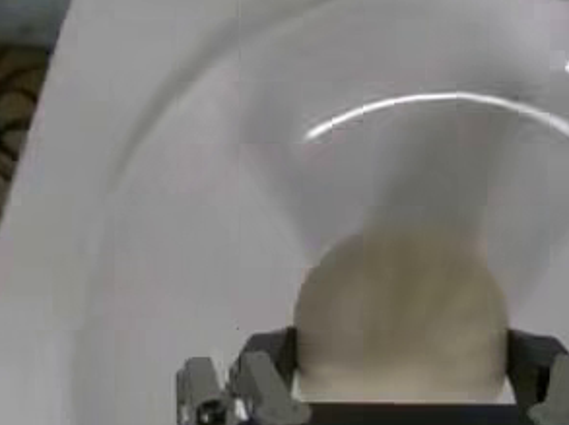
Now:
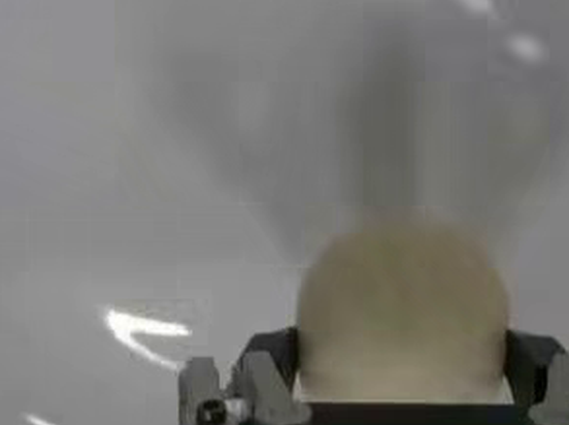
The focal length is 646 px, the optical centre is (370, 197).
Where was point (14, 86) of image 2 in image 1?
[258, 216]
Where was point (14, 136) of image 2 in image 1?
[242, 264]
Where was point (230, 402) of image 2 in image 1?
on the gripper
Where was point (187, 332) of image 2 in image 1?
out of view
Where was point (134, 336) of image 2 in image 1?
out of view
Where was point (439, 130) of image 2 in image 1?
out of view
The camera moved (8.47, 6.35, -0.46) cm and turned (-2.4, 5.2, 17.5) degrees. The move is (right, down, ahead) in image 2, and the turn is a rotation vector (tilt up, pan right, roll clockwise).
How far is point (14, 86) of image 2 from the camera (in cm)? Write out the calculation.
In image 1: (258, 216)
Lens distortion: small
Corrected for the turn = (258, 216) rotated by (2.4, -5.2, -17.5) degrees = (205, 232)
Shift in x = 205 - 14 = 191 px
Pixels from centre = 205 - 370 = -165 px
Depth = (focal length × move right - pixels from centre × move ahead) / shift = (646 × 8.47 - (-165) × (-0.46)) / 191 = (5471.62 - 75.9) / 191 = 5395.72 / 191 = 28.2 cm
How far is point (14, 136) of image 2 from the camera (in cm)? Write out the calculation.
In image 1: (242, 264)
Lens distortion: small
Corrected for the turn = (242, 264) rotated by (2.4, -5.2, -17.5) degrees = (204, 283)
Shift in x = 204 - 14 = 190 px
Pixels from centre = 204 - 370 = -166 px
Depth = (focal length × move right - pixels from centre × move ahead) / shift = (646 × 8.47 - (-166) × (-0.46)) / 190 = (5471.62 - 76.36) / 190 = 5395.26 / 190 = 28.4 cm
